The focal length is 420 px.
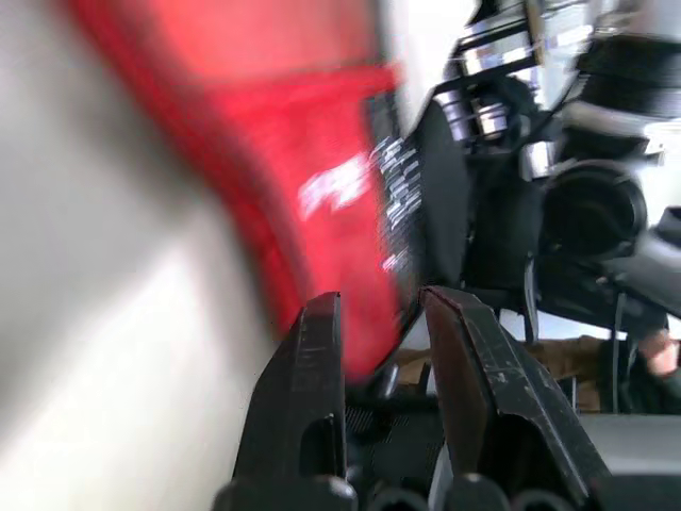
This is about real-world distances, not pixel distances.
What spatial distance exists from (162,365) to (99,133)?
3.07 inches

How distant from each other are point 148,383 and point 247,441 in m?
0.095

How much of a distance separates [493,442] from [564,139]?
0.256 m

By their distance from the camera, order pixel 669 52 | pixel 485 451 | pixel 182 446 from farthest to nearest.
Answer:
1. pixel 669 52
2. pixel 182 446
3. pixel 485 451

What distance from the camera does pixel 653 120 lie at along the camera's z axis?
22.8cm

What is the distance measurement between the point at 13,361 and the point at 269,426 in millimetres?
87

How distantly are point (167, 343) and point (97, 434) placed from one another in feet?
0.112

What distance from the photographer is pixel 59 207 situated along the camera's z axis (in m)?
0.116

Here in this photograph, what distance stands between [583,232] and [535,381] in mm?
231

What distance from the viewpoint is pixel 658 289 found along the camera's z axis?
266 mm

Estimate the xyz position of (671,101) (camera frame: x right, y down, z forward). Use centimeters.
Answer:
(17.8, -8.4, 22.2)

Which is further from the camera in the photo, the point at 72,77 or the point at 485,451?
the point at 72,77

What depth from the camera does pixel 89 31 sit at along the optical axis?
12.1cm

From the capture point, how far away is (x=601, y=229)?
252 millimetres

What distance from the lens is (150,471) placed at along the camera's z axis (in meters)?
0.140

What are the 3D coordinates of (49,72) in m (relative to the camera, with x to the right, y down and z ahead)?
(-0.081, -0.052, 0.115)

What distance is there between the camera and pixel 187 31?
134mm

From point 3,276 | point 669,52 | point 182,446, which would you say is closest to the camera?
point 3,276

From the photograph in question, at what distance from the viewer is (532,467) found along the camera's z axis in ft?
0.201

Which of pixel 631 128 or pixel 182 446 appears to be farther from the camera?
pixel 631 128

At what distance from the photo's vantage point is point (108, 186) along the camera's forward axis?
0.128 m

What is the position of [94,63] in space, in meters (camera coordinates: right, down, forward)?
(-0.075, -0.059, 0.125)

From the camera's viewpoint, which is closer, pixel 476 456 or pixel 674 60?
pixel 476 456
